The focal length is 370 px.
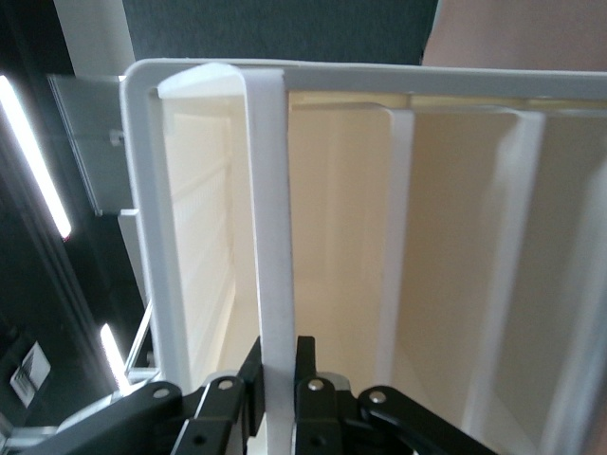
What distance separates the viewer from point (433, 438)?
0.303 feet

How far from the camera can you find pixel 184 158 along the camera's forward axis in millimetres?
225

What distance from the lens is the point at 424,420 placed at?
0.10 m

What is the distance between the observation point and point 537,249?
8.95 inches

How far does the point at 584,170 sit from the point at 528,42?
0.598ft

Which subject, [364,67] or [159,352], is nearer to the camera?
[364,67]

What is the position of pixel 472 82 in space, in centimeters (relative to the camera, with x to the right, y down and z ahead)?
(8.1, -7.3, 17.8)

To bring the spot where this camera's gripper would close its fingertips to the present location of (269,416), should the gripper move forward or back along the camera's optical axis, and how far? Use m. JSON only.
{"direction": "back", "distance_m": 0.027}

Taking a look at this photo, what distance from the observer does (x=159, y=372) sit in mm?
207

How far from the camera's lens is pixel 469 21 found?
44.0cm

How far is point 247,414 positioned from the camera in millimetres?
114

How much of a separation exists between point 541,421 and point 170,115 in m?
0.33

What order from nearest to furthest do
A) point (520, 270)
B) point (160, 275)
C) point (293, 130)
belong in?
1. point (160, 275)
2. point (520, 270)
3. point (293, 130)

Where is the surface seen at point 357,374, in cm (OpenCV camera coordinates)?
(3.9, 11.0, 28.2)

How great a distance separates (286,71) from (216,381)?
13.0cm

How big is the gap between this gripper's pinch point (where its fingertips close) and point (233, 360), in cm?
17.5

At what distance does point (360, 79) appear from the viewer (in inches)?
6.75

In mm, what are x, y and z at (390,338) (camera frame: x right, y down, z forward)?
(51, 66, 224)

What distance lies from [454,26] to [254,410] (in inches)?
20.91

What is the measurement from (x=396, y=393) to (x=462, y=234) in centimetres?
15.3

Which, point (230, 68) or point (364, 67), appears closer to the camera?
point (230, 68)

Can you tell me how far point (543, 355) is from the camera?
256mm

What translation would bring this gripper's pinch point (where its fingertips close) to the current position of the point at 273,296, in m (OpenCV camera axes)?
(-0.001, -0.040, -0.036)

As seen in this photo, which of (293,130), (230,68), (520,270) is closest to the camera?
(230,68)

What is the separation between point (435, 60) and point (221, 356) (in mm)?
500

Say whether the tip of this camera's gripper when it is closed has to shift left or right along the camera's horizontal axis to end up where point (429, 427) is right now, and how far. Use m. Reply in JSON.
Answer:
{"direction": "right", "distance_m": 0.043}
